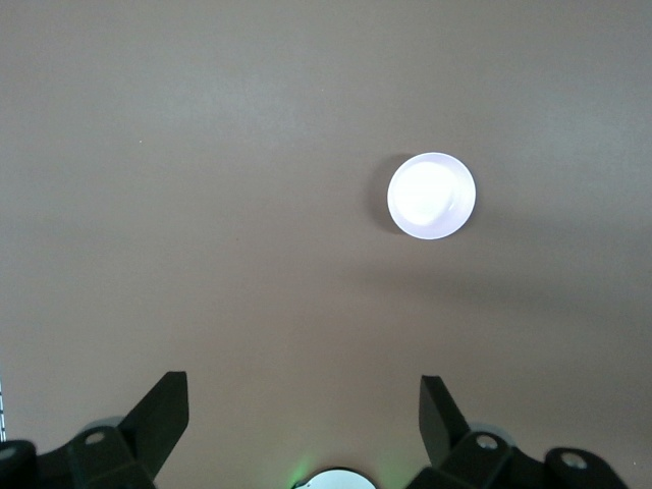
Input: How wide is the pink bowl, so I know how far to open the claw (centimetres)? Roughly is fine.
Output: Approximately 12 cm.
